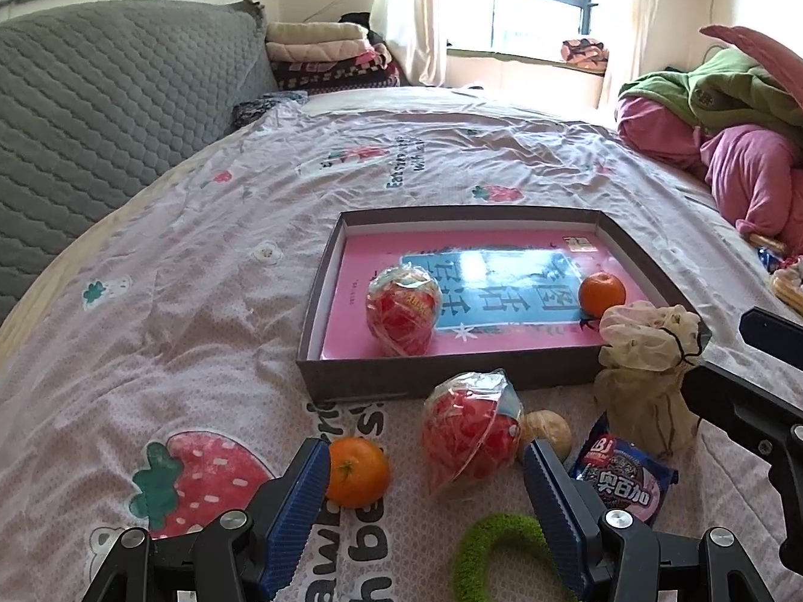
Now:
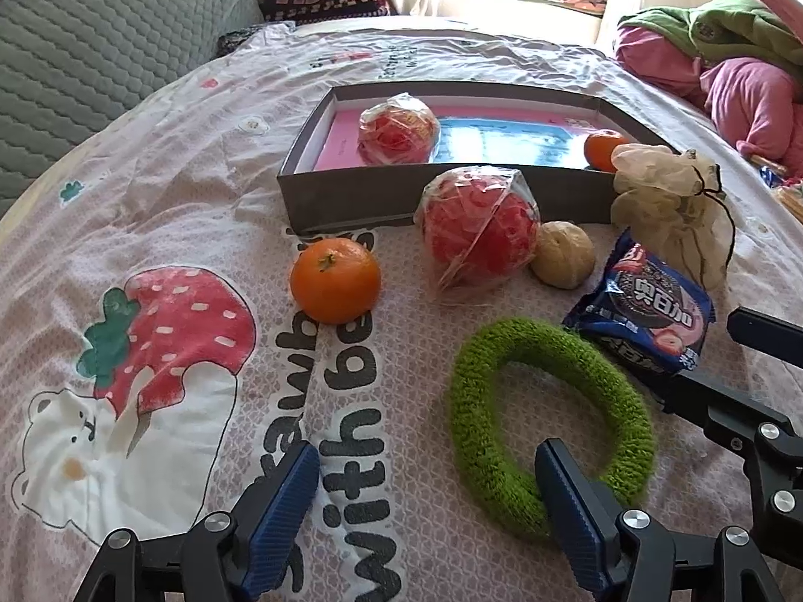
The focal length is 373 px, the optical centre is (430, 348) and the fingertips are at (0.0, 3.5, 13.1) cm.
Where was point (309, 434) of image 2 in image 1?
[339, 596]
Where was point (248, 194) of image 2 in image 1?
[267, 344]
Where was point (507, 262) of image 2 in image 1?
[492, 470]
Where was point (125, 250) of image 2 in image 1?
[159, 398]
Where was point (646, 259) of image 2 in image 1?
[613, 450]
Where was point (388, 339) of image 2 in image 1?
[396, 522]
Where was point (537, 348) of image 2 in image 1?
[521, 535]
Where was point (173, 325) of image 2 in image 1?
[219, 495]
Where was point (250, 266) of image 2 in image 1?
[279, 444]
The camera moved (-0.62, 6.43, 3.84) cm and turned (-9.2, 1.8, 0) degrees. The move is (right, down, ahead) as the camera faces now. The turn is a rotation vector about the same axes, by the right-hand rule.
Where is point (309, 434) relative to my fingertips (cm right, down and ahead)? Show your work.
Match in image 1: (339, 596)
Lens distortion: too large to triangulate
Depth ≈ 12.6 cm
Right of the camera ≈ -4.3 cm
Down from the camera ≈ 3.1 cm
Offset = (right, down, depth) − fingertips = (-4.3, 3.1, 12.6) − (0.0, 3.5, 13.1) = (-4.3, -0.4, -0.5) cm
Between the fingers? maybe
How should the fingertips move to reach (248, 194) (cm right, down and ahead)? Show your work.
Match in image 1: (267, 344)
Lens distortion: too large to triangulate
Depth ≈ 22.7 cm
Right of the camera ≈ -13.0 cm
Down from the camera ≈ -11.1 cm
Offset = (right, down, depth) − fingertips = (-13.0, -11.1, 22.7) − (0.0, 3.5, 13.1) = (-13.0, -14.6, 9.6) cm
Between the fingers? no
